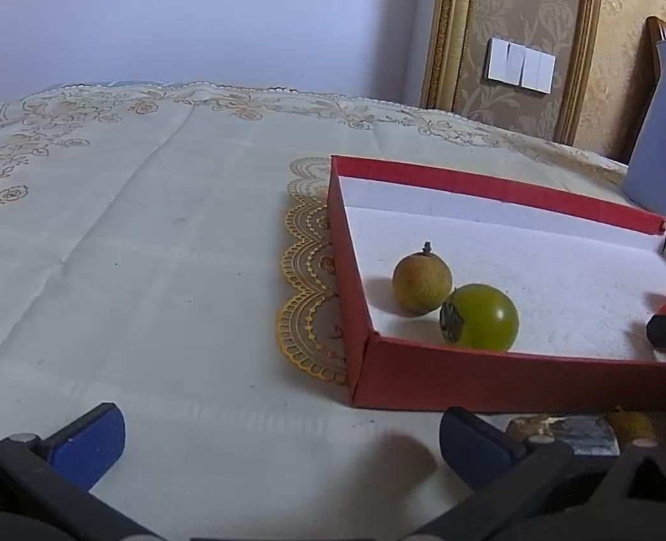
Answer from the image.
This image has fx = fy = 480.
The camera's distance to the green tomato at pixel (481, 317) comes out to 19 centimetres.
Between point (665, 240) and the small brown fruit at pixel (630, 425), the nearer to the camera turns out to be the small brown fruit at pixel (630, 425).
In camera coordinates, the box at pixel (547, 373) has a depth of 17 centimetres.
Between point (381, 77) and point (140, 12), the one closer to the camera is point (140, 12).
From where the picture was taken, point (355, 295) is about 18 centimetres away.
Measured in 3D, the distance from the box at pixel (547, 373) to the green tomato at pixel (481, 317) is 4 centimetres.
